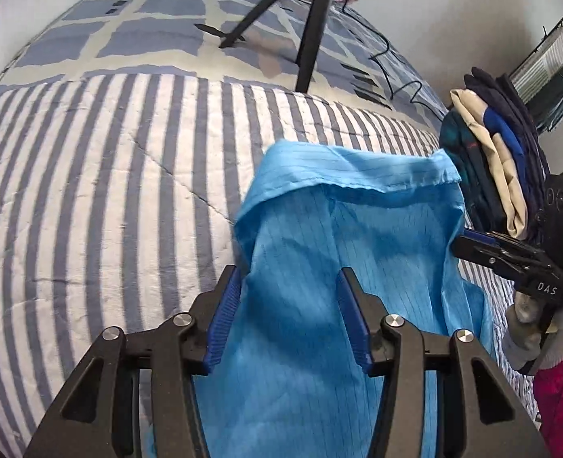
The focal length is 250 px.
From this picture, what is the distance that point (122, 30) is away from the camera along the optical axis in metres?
0.202

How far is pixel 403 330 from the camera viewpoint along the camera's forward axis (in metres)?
0.070

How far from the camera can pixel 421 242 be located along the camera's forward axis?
165 millimetres

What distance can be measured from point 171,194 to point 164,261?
42 millimetres

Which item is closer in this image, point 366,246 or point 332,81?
point 366,246

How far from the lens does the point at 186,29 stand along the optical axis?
0.238m

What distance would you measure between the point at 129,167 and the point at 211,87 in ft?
0.356

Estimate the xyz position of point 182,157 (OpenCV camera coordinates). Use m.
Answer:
(-0.067, -0.047, 0.152)

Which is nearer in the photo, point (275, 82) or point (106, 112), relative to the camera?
point (106, 112)

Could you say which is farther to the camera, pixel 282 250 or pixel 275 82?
pixel 275 82

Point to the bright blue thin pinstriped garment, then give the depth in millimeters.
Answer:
[326, 317], 120 millimeters

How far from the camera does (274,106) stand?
0.689 feet

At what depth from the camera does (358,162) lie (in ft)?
0.449

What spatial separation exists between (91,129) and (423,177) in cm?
23.2

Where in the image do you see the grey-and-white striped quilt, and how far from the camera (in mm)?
(104, 205), 118 mm

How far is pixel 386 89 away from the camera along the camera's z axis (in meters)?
0.391

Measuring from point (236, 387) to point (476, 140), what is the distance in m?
0.439

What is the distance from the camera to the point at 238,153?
0.565ft

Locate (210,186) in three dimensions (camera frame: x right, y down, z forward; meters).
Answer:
(-0.045, -0.026, 0.153)
